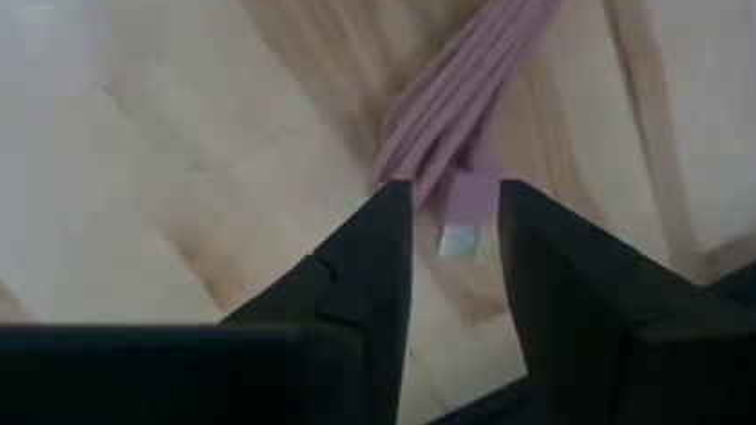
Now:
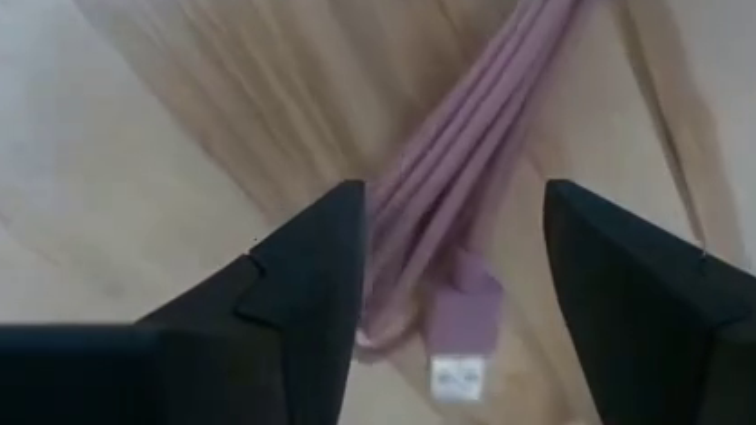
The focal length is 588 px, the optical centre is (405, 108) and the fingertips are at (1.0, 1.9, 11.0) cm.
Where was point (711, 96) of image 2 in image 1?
[662, 44]
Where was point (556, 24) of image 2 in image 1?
out of view
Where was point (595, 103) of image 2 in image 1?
[576, 37]
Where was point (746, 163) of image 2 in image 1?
[684, 95]
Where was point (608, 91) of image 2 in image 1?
[586, 28]
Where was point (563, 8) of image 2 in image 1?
out of view
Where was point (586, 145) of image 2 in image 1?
[566, 69]
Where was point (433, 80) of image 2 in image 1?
[457, 4]
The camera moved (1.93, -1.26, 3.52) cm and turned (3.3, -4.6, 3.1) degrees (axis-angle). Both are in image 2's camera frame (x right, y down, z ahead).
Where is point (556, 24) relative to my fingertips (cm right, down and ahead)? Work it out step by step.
Same point in image 1: out of view, so can't triangulate
Depth by eye ≈ 11.7 cm
Right of the camera = (x - centre x) * depth / focal length = (556 - 405) * 11.7 / 588 = 3.0 cm
Down from the camera = (y - centre y) * depth / focal length = (24 - 108) * 11.7 / 588 = -1.7 cm
From the fingertips = (right, down, depth) - fingertips = (3.0, -1.7, 11.7) - (1.0, 1.9, 11.0) = (2.0, -3.6, 0.7) cm
Between the fingers? no
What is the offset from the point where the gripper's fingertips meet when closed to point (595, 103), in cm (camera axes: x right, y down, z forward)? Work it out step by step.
Same point in image 1: (576, 37)
Lens distortion: small
Corrected for the turn = (576, 37) rotated by (-3.3, 4.6, -3.1) degrees = (624, 59)
Shift in y = 59 - 103 = -44 px
Pixels from centre = 59 - 108 = -49 px
Depth = (focal length * move down - pixels from centre * move ahead) / shift = (588 * (-1.26) - (-49) * 3.52) / (-44) = (-740.88 - (-172.48)) / (-44) = -568.4 / (-44) = 12.9 cm
Right of the camera = (x - centre x) * depth / focal length = (595 - 405) * 12.9 / 588 = 4.2 cm
Down from the camera = (y - centre y) * depth / focal length = (103 - 108) * 12.9 / 588 = -0.1 cm
From the fingertips = (right, down, depth) - fingertips = (4.2, -0.1, 12.9) - (1.0, 1.9, 11.0) = (3.2, -2.0, 1.9) cm
Between the fingers? no
